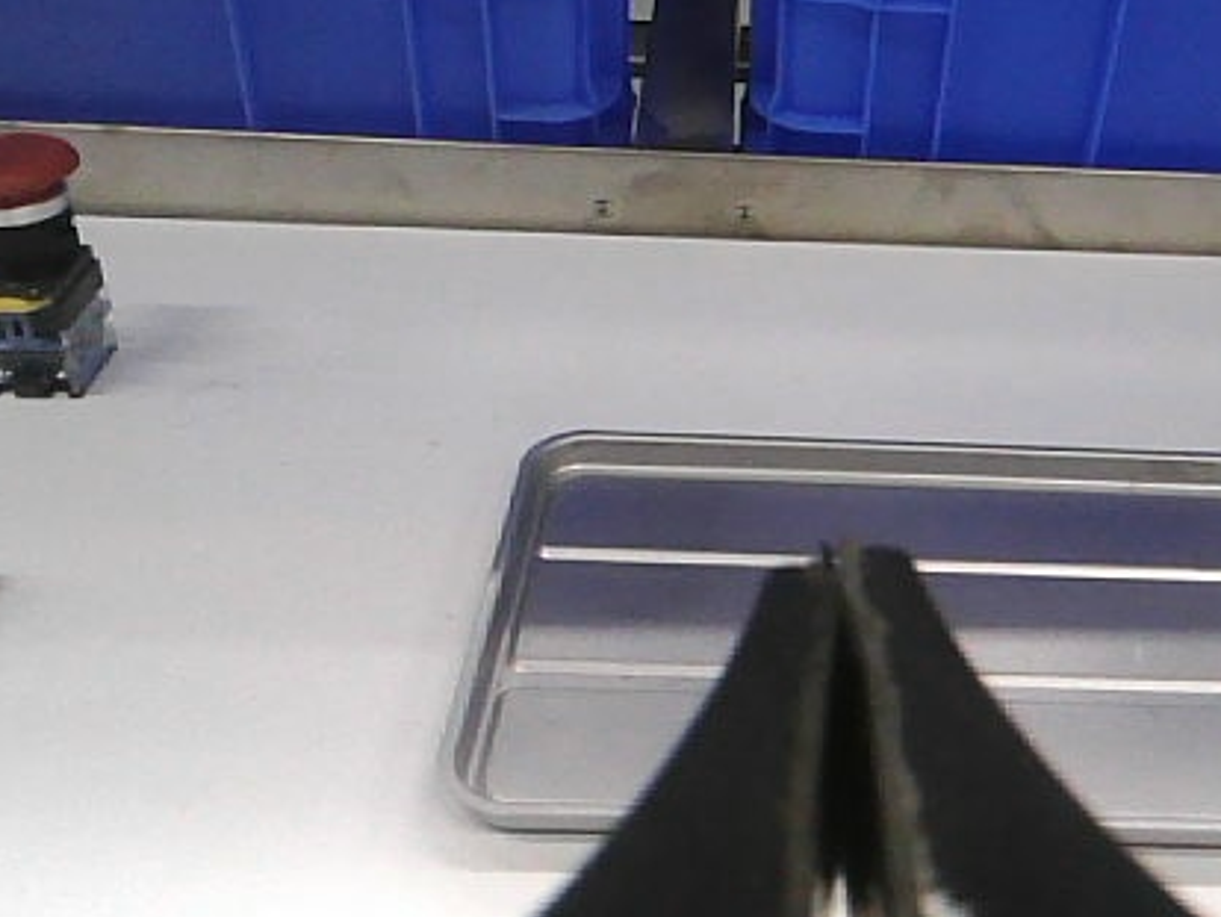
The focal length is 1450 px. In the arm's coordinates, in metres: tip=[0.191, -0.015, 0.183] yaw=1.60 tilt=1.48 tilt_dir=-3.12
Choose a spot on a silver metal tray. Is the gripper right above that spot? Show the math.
Silver metal tray: pixel (1166, 614)
Going straight down, the gripper lands: below the image
Error right in the image ≈ 0.094 m
Error up in the image ≈ 0.225 m
Image right, in the arm's axes = (cos(yaw), sin(yaw)) = (cos(1.60), sin(1.60)) = (-0.029, 1.000)
Image up, in the arm's axes = (-sin(yaw), cos(yaw)) = (-1.000, -0.029)
Move = error right × image right + error up × image up = 0.094 × (-0.029, 1.000) + 0.225 × (-1.000, -0.029) = (-0.228, 0.087) m
Target = tip + move = (0.191, -0.015) + (-0.228, 0.087) = (-0.037, 0.072) m
Distance to move = √((-0.228)² + 0.087²) = 0.244 m
Lined up (within 0.02 m)? 0.244 ≥ 0.02, so no
